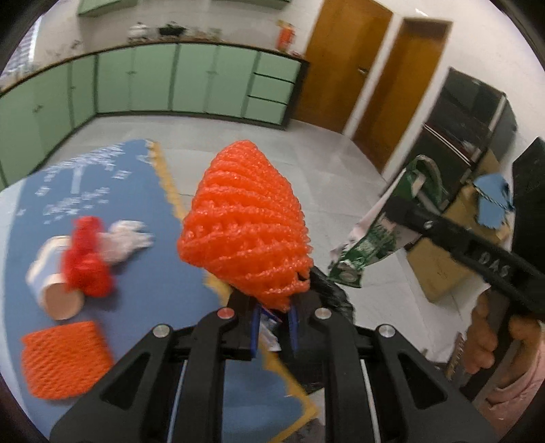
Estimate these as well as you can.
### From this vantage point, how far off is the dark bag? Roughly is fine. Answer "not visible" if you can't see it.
0.5 metres

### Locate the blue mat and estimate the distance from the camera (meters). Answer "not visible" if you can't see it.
(164, 272), 0.2 metres

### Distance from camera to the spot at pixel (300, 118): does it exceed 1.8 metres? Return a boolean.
true

